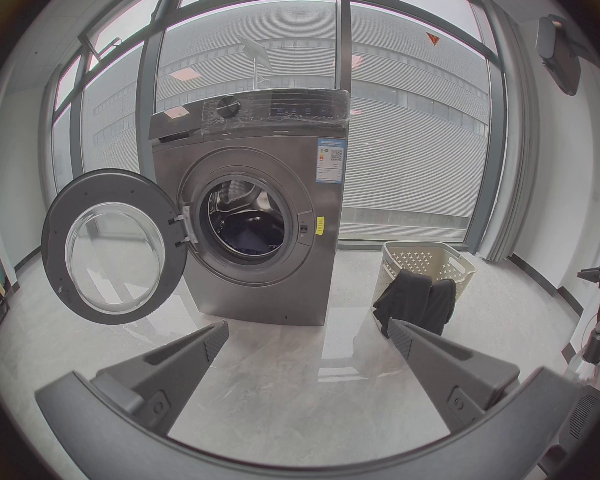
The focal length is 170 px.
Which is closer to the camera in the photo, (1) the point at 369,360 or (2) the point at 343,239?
(1) the point at 369,360

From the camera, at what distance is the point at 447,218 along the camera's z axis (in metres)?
1.255

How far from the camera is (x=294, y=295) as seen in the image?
606 mm

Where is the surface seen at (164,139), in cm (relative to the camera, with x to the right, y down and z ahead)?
(-40.5, -29.7, 37.8)

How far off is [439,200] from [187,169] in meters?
1.704

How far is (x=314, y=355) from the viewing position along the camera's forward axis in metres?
0.584

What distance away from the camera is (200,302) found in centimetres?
67.7

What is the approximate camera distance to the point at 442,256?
0.671 metres

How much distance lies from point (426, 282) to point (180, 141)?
32.98 inches

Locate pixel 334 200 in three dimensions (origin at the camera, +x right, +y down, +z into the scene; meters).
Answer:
(0.091, -0.105, 0.444)

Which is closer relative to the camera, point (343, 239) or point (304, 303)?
point (304, 303)

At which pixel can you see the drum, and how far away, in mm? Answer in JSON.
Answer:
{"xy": [249, 226], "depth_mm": 766}

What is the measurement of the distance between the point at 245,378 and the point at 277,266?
1.399 feet

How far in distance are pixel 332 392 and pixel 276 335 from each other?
0.315m

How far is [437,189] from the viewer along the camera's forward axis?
113.9cm

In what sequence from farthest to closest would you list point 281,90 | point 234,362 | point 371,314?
point 371,314, point 234,362, point 281,90

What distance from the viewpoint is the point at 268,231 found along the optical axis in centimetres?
80.7

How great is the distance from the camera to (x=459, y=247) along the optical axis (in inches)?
51.25
